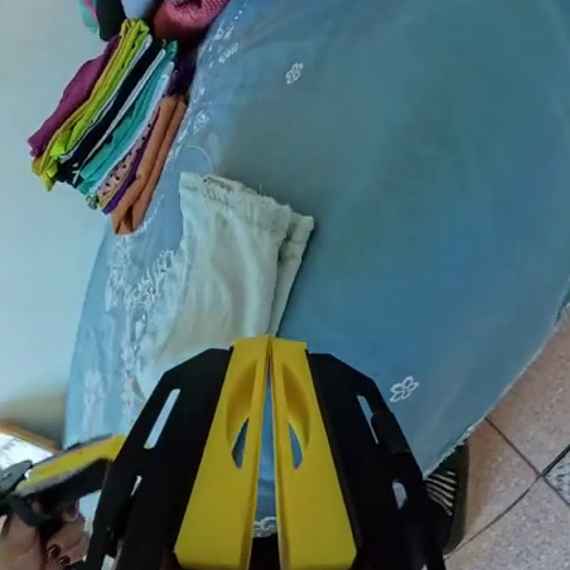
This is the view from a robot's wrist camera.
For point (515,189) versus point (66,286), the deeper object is point (66,286).
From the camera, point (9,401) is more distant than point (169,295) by 89.1 cm.
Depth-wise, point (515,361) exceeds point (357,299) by 8.9 cm.
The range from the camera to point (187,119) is 78.2 cm.
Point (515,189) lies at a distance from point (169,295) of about 54.8 cm.
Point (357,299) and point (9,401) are 207.2 cm apart.
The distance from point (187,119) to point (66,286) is 113.4 cm.
